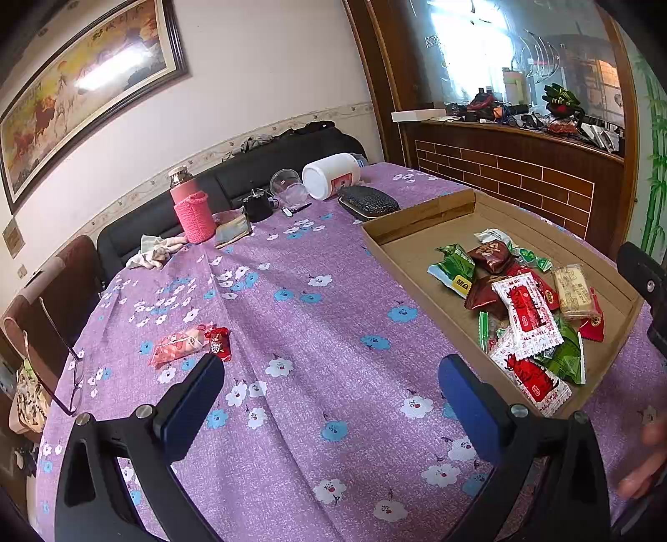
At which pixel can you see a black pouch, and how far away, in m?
(369,200), 0.378 m

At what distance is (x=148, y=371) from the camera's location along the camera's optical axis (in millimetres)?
244

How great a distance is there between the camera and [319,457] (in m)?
0.14

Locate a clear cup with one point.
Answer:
(288, 187)

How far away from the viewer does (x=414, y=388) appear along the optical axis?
0.17 m

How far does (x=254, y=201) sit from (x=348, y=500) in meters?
0.54

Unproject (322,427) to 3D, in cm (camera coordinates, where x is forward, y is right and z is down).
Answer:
(16.3, -0.6, 10.6)

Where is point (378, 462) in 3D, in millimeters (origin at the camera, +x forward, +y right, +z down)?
(133, 30, 117)

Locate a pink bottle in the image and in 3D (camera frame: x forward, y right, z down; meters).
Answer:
[190, 208], at (0.493, -0.315, -0.161)

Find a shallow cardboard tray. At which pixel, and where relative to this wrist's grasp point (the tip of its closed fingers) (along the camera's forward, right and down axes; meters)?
[421, 220], offset (0.207, 0.127, -0.119)

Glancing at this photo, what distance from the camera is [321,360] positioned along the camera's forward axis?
211 millimetres

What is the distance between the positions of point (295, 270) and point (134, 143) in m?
1.70

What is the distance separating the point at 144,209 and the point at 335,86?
151.1 centimetres

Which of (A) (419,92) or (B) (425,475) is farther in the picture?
(A) (419,92)

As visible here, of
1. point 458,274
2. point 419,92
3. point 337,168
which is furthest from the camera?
point 419,92

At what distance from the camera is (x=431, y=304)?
19.2 cm

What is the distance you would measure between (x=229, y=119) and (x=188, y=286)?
1.46 metres

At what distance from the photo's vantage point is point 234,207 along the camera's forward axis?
135.5 cm

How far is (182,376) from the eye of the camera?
9.09 inches

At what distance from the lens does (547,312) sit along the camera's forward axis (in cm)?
13.7

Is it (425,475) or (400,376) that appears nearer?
(425,475)

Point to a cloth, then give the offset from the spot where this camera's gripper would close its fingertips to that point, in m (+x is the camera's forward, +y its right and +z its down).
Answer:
[154, 252], offset (0.357, -0.410, -0.100)
